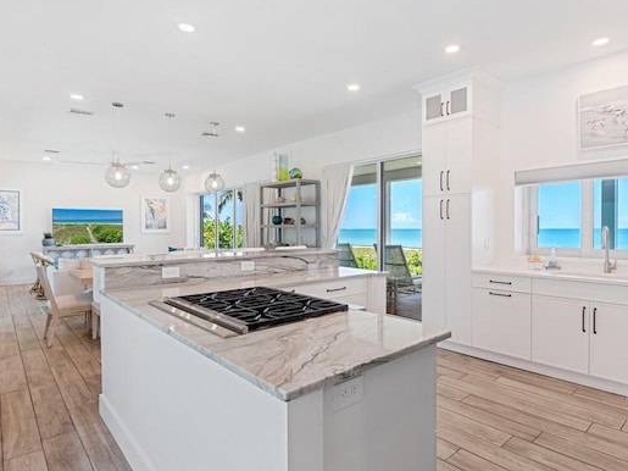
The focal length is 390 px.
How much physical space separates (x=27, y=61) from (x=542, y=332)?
496 centimetres

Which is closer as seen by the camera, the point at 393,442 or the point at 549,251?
the point at 393,442

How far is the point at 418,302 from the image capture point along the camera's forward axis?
4.85m

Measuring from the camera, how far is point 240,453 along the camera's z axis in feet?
4.10

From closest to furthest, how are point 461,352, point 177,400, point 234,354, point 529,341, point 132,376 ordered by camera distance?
point 234,354, point 177,400, point 132,376, point 529,341, point 461,352

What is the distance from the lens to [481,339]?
11.7ft

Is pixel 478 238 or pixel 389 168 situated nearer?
pixel 478 238

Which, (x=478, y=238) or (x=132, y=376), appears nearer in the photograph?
(x=132, y=376)

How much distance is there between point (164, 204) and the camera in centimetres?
1070

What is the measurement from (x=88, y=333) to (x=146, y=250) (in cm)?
612

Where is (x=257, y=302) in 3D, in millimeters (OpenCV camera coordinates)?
(-286, 347, 2037)

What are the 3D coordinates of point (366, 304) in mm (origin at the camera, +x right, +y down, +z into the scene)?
(477, 616, 3410)

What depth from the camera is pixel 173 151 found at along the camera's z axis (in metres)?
7.53

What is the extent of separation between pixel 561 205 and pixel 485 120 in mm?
1127

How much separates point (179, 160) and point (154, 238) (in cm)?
301

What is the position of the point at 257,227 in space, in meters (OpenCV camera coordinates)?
(-1.03, -0.15, 7.36)

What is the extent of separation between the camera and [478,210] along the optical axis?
3.64 meters

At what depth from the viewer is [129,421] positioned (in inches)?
88.2

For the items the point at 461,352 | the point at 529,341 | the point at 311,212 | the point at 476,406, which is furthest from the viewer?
the point at 311,212

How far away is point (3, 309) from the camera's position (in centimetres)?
618

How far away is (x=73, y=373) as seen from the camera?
138 inches

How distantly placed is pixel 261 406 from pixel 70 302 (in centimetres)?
437

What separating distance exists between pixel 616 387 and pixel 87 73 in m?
5.23
